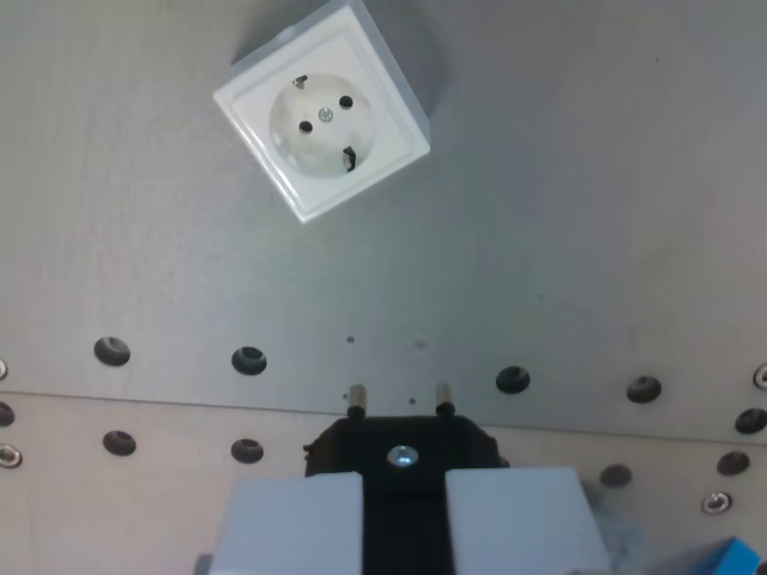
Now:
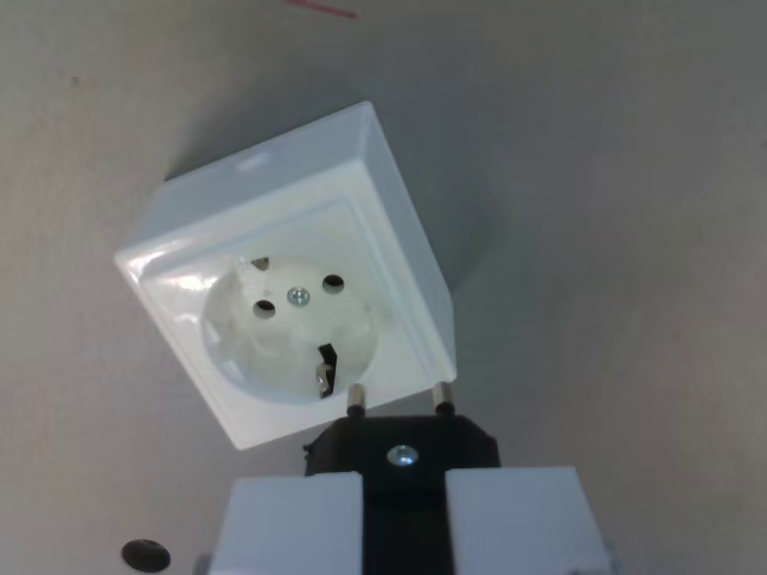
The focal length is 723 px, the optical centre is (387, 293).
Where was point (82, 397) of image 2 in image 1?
[193, 235]
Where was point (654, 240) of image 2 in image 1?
[559, 59]
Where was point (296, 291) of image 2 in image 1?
[324, 111]
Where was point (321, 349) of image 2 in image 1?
[345, 151]
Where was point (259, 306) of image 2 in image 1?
[302, 127]
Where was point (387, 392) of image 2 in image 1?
[387, 163]
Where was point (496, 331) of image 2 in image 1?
[464, 144]
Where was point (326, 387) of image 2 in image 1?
[350, 165]
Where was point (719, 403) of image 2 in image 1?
[630, 177]
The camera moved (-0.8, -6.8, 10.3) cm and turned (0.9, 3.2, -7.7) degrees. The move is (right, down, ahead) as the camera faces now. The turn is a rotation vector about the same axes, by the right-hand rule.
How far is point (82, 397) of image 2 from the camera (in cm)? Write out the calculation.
Same point in image 1: (193, 235)
Lens distortion: small
With the camera's turn undone = (193, 235) rotated by (-0.9, -3.2, 7.7) degrees = (158, 217)
Parallax in y = 217 - 397 = -180 px
Pixels from centre = 217 - 293 = -76 px
Depth = (focal length · move down - pixels from centre · move ahead) / parallax = (723 · (-6.8) - (-76) · 10.3) / (-180) = (-4916.4 - (-782.8)) / (-180) = -4133.6 / (-180) = 23.0 cm
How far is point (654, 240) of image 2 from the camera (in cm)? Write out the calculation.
Same point in image 1: (559, 59)
Lens distortion: small
With the camera's turn undone = (559, 59) rotated by (-0.9, -3.2, 7.7) degrees = (545, 96)
Parallax in y = 96 - 240 = -144 px
Pixels from centre = 96 - 293 = -197 px
Depth = (focal length · move down - pixels from centre · move ahead) / parallax = (723 · (-6.8) - (-197) · 10.3) / (-144) = (-4916.4 - (-2029.1)) / (-144) = -2887.3 / (-144) = 20.1 cm
